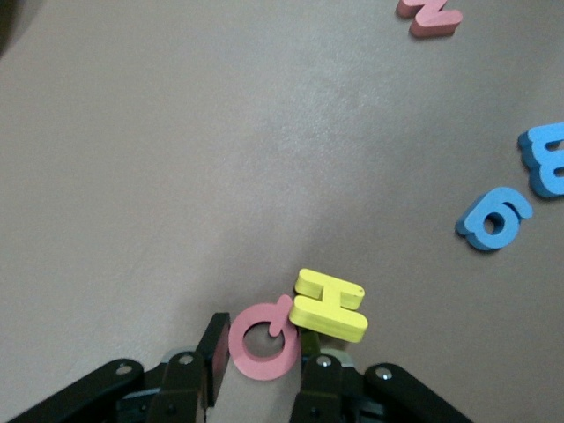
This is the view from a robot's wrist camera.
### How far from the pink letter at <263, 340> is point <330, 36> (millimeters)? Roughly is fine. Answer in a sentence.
In the real scene, point <330, 36> and the pink letter at <263, 340> are separated by 161 millimetres, point to point.

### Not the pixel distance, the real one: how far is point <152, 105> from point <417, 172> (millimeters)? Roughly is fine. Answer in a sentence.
The distance from point <152, 105> to point <417, 172> is 140 millimetres.

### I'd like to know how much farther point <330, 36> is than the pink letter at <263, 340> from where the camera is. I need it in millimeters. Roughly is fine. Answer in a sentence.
The distance from the camera to point <330, 36> exceeds that to the pink letter at <263, 340> by 28 millimetres.

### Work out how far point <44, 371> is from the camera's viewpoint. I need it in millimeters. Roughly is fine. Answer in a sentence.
Relative to the camera, point <44, 371> sits at a depth of 154 millimetres.

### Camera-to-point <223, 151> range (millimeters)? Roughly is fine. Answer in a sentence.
As far as I can tell, point <223, 151> is 173 millimetres from the camera.

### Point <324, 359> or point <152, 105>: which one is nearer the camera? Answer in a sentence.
In this photo, of point <324, 359> and point <152, 105>, the one closer to the camera is point <324, 359>.

